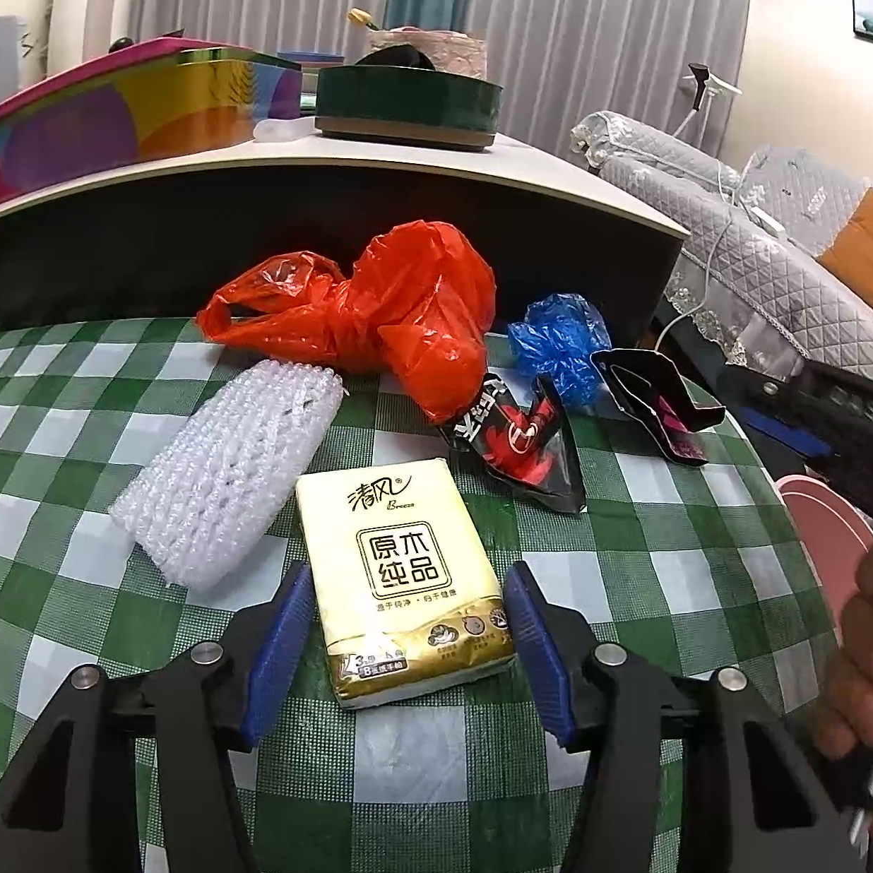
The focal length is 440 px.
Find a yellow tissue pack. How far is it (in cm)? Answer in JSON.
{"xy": [409, 591], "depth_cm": 11.2}
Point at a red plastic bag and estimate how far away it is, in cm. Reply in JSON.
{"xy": [412, 311], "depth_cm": 16.2}
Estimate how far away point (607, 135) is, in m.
1.094
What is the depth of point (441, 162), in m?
0.195
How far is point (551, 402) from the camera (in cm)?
18.3
